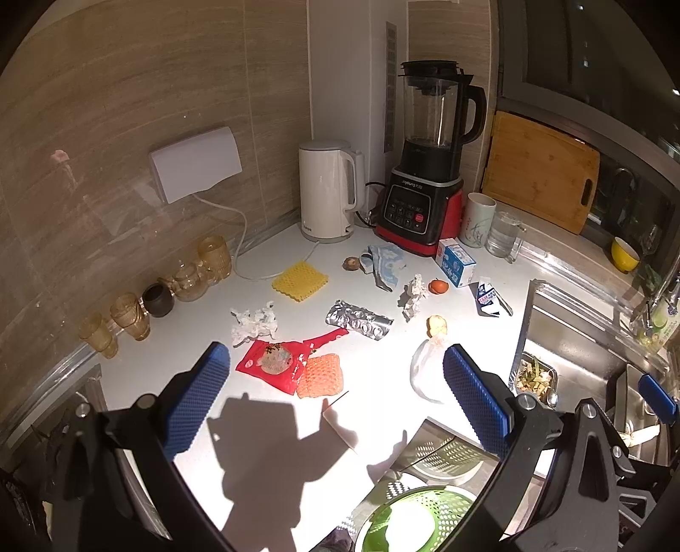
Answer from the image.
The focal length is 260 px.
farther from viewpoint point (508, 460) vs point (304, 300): point (304, 300)
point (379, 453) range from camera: 11.9 inches
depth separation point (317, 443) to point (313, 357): 4.5 inches
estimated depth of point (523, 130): 21.9 inches
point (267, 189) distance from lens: 26.2 inches
